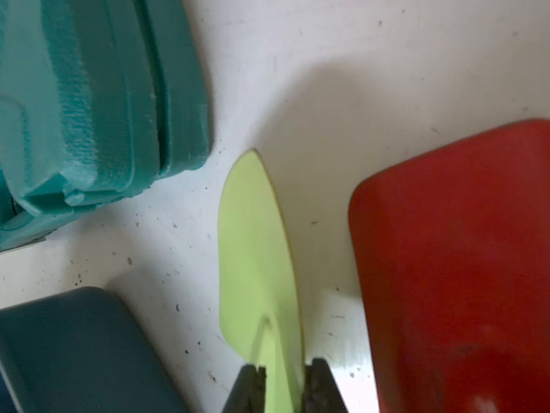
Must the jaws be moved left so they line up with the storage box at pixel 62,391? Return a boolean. true
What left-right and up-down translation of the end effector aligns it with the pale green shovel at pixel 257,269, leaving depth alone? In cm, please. 0.7 cm to the left and 1.8 cm up in the gripper's own frame.
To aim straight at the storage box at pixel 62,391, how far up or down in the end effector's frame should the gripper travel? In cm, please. You need 4.4 cm down.
